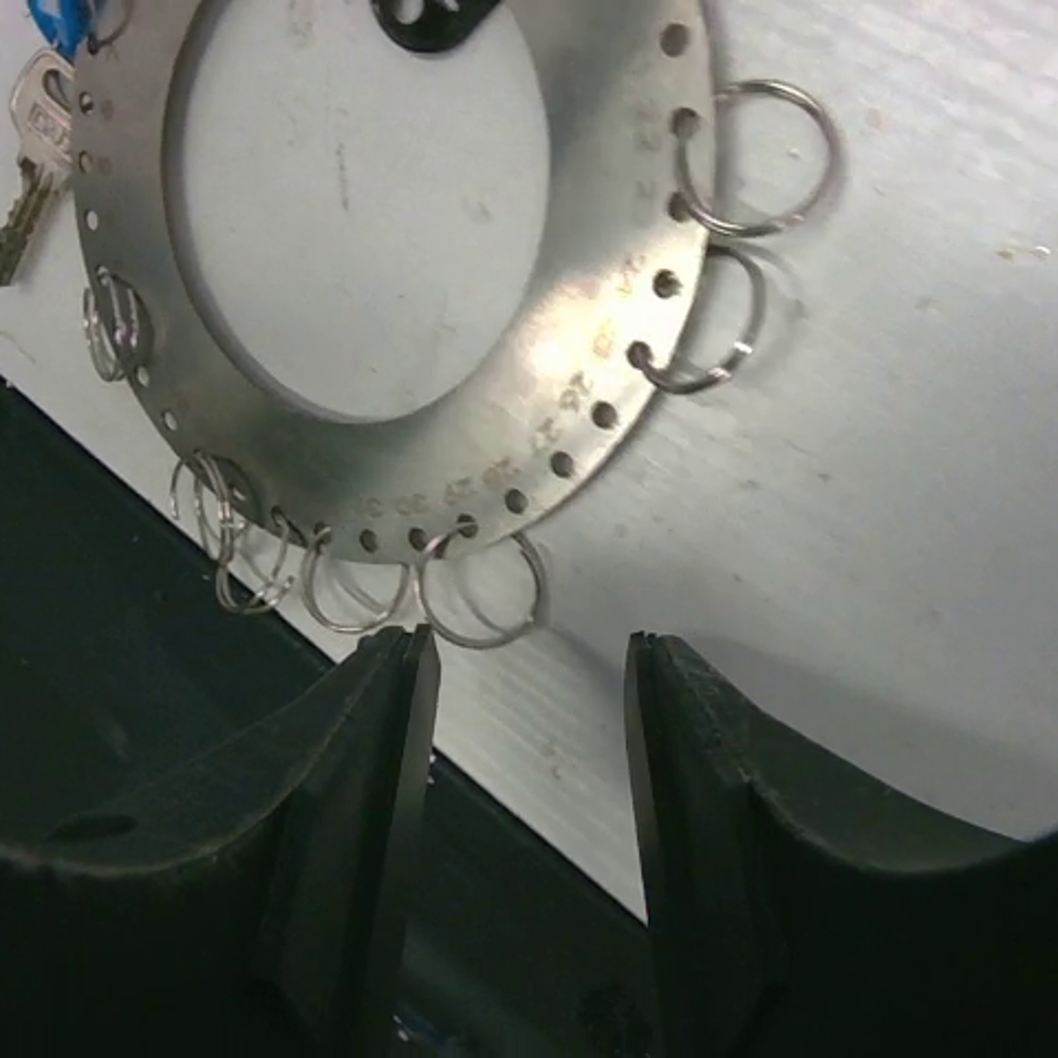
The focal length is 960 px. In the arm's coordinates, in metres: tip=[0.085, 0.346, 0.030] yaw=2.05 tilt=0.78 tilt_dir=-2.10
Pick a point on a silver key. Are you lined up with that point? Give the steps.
Silver key: at (42, 87)
Going straight down, the gripper lands at: (588, 605)
Offset right in the image: about -0.128 m
Offset up in the image: about 0.097 m
Image right, in the arm's axes = (cos(yaw), sin(yaw)) = (cos(2.05), sin(2.05)) = (-0.461, 0.887)
Image up, in the arm's axes = (-sin(yaw), cos(yaw)) = (-0.887, -0.461)
Move = offset right * image right + offset up * image up = -0.128 * (-0.461, 0.887) + 0.097 * (-0.887, -0.461) = (-0.027, -0.158) m
New position = tip + move = (0.085, 0.346) + (-0.027, -0.158) = (0.058, 0.188) m
Distance to move = sqrt((-0.027)^2 + (-0.158)^2) = 0.160 m
Lined up (within 0.02 m)? 0.160 >= 0.02, so no
